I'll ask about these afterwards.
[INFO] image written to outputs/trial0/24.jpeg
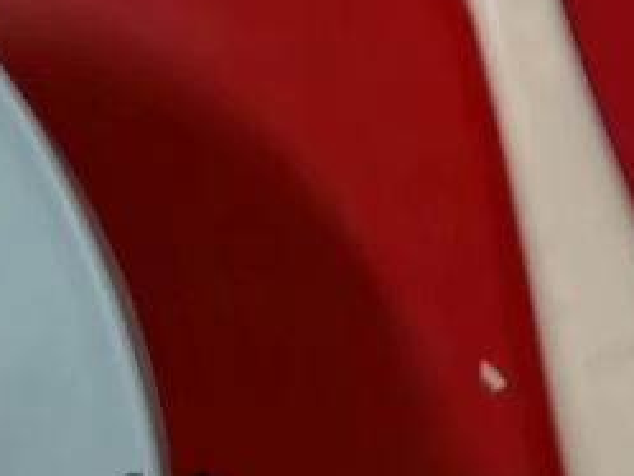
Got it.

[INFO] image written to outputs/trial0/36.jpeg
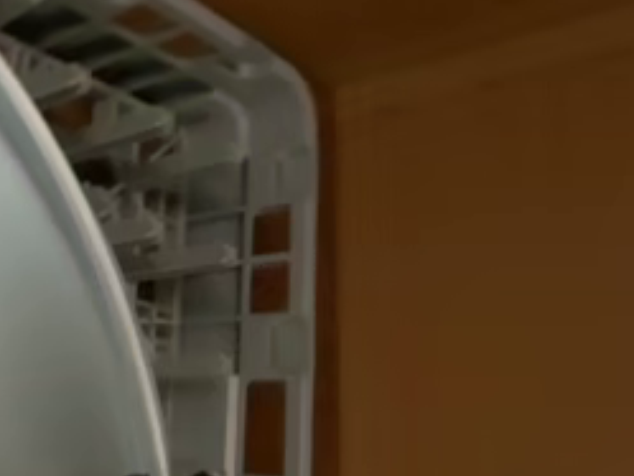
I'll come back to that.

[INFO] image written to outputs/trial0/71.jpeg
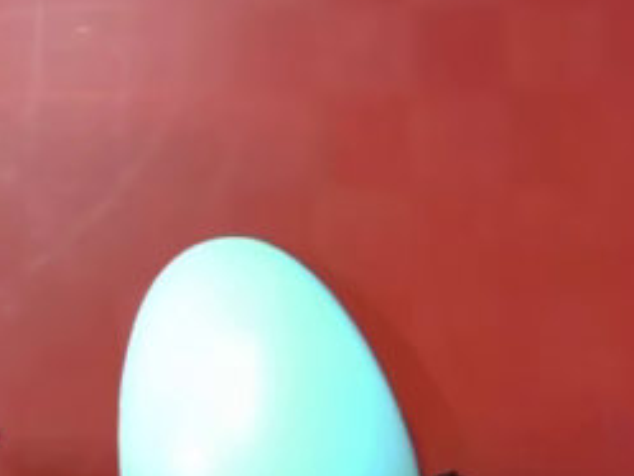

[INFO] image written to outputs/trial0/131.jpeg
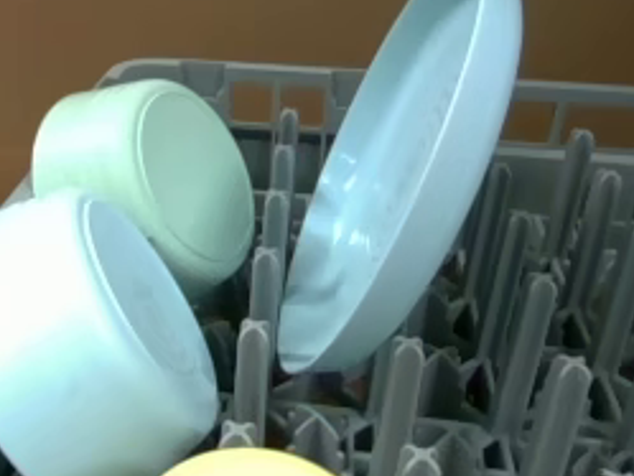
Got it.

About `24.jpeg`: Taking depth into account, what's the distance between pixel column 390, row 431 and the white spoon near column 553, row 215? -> 4.1 cm
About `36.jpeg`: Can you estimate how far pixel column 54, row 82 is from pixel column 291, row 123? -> 13.9 cm
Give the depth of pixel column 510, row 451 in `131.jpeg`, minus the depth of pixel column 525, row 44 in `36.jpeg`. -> -25.0 cm
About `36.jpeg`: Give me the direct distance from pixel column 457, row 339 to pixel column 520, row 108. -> 16.7 cm
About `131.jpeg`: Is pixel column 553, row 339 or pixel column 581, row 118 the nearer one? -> pixel column 553, row 339
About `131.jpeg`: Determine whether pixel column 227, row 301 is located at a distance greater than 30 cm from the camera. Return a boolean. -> true
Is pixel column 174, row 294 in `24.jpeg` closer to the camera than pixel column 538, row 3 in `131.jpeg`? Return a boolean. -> true
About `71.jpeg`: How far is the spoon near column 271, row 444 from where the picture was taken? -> 9.6 cm
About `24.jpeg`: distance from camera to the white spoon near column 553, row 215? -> 12.9 cm
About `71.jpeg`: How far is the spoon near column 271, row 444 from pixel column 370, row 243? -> 2.9 cm
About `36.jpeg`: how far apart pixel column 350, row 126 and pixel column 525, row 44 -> 14.0 cm
